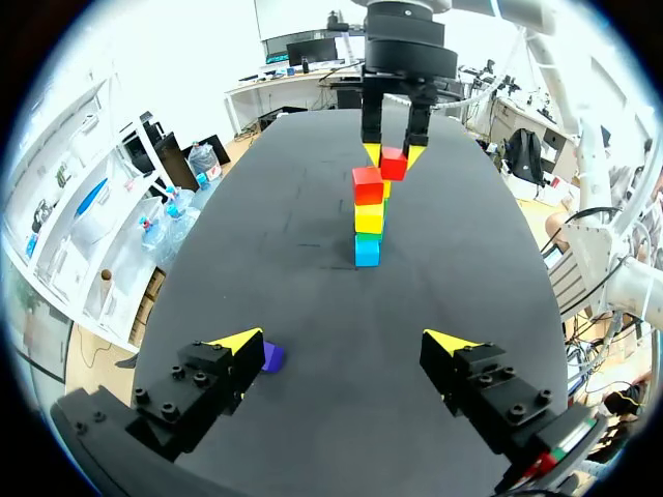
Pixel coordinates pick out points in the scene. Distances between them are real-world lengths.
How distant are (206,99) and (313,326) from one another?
2.889m

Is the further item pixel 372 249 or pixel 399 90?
pixel 372 249

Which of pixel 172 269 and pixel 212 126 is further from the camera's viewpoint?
pixel 212 126

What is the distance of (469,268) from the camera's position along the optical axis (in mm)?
277

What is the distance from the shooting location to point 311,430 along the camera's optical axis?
0.176 m

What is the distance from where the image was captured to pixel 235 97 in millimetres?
2157

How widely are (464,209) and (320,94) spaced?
3.131m

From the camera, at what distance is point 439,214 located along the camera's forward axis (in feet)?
1.117

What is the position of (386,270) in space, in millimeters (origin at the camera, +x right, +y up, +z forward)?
(61, -24, 286)

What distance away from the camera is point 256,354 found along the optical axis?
0.095 m

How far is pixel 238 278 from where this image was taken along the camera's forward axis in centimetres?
29.3

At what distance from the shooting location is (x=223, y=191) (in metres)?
0.428

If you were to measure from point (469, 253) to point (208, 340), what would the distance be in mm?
396

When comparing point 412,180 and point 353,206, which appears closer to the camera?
point 353,206

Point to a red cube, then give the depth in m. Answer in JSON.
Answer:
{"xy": [394, 164], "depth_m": 0.228}

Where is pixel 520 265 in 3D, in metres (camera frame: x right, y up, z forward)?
(0.295, -0.021, 0.270)

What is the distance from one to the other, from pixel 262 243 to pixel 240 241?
43 millimetres

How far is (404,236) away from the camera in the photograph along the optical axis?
318 mm
